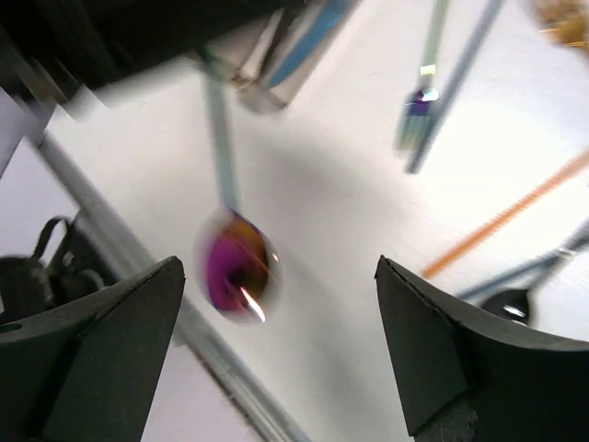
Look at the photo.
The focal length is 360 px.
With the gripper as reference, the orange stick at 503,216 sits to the right.
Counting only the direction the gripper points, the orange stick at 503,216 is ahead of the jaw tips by 11 centimeters.
